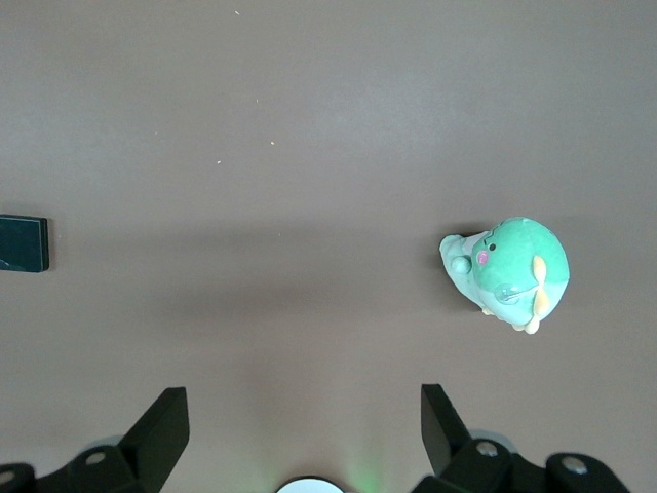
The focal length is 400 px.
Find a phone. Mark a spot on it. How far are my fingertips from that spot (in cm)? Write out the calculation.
Where the fingertips would meet: at (304, 392), depth ≈ 16.4 cm
Phone: at (23, 243), depth ≈ 58.7 cm
Ahead = object depth - fingertip depth = 58.7 - 16.4 = 42.3 cm
Right of the fingertips ≈ -44.9 cm
Down from the fingertips ≈ -6.6 cm
Total distance = √(ahead² + right² + down²) = √(42.3² + (-44.9)² + (-6.6)²) = 62.0 cm
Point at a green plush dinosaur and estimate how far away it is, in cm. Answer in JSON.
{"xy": [510, 271], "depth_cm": 42.9}
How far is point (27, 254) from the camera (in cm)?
59.0
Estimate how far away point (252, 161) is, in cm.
57.6
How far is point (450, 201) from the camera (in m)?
0.583
